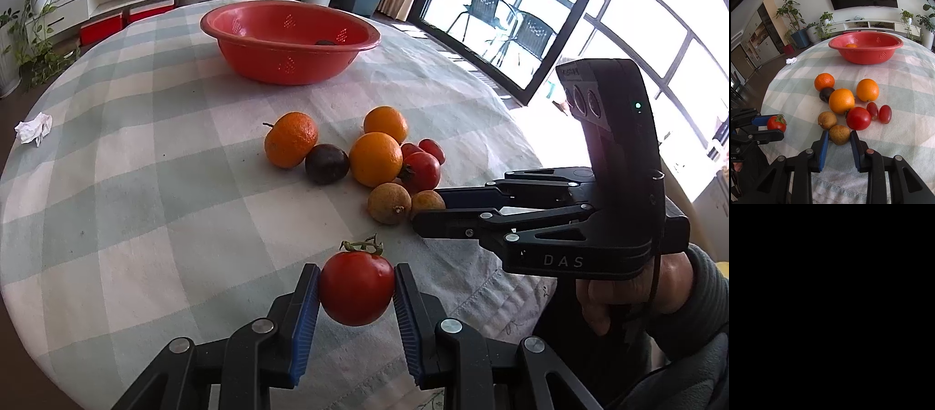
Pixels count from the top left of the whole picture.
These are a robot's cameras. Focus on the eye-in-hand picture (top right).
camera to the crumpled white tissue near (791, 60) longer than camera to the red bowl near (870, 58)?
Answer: Yep
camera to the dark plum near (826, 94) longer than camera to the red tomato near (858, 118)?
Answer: Yep
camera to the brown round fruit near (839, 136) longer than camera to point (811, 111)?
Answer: Nope
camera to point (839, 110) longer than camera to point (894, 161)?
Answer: Yep
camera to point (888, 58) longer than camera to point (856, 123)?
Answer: Yep
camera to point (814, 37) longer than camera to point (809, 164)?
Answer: Yep
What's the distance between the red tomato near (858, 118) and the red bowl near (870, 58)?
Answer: 5.4 in
